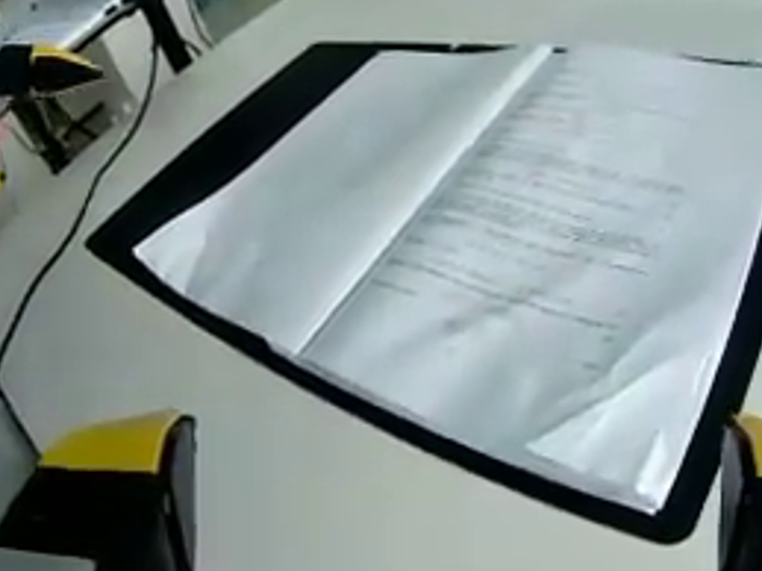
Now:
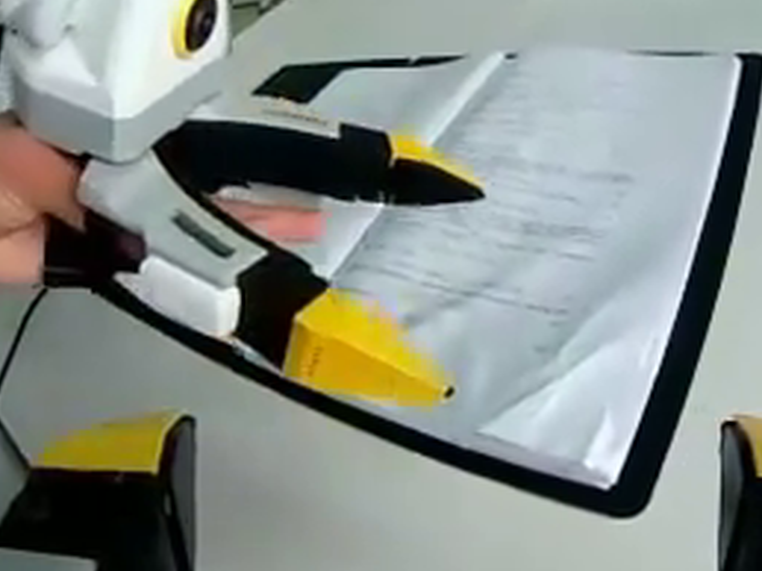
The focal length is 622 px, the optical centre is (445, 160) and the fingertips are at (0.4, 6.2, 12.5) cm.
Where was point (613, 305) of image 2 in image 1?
[666, 323]
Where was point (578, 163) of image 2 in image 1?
[630, 169]
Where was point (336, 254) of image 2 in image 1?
[373, 247]
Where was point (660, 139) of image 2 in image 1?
[714, 151]
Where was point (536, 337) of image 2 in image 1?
[586, 352]
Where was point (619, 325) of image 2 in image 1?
[671, 344]
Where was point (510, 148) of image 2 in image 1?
[559, 148]
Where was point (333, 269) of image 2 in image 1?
[370, 262]
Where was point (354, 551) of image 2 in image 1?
[364, 554]
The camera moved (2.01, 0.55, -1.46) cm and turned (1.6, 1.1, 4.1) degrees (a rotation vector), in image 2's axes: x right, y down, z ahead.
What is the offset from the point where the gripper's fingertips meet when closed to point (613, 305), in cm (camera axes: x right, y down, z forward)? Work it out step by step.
Same point in image 1: (666, 323)
Lens distortion: too large to triangulate
Estimated depth ≈ 26.0 cm
Right of the camera ≈ 7.4 cm
Down from the camera ≈ 6.4 cm
Offset = (right, down, depth) - fingertips = (7.4, 6.4, 26.0) - (0.4, 6.2, 12.5) = (7.0, 0.2, 13.5) cm
If I closed now, would that point be between the fingertips? no
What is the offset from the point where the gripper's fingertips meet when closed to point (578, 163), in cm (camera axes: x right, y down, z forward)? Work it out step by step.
Same point in image 1: (630, 169)
Lens distortion: too large to triangulate
Estimated depth ≈ 35.1 cm
Right of the camera = (x - centre x) * depth / focal length = (578 - 445) * 35.1 / 622 = 7.5 cm
Down from the camera = (y - centre y) * depth / focal length = (163 - 160) * 35.1 / 622 = 0.2 cm
Offset = (right, down, depth) - fingertips = (7.5, 0.2, 35.1) - (0.4, 6.2, 12.5) = (7.1, -6.0, 22.6) cm
If I closed now, would that point be between the fingertips? no
